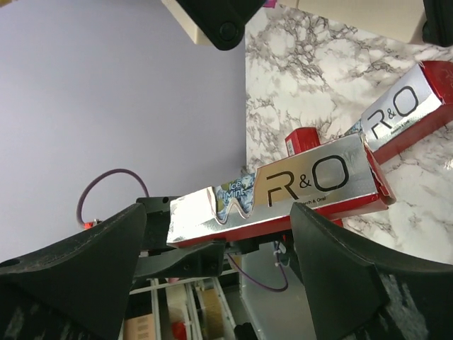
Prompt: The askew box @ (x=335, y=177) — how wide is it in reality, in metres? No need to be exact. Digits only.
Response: 0.05

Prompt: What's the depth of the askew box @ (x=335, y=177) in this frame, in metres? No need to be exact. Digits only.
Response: 0.18

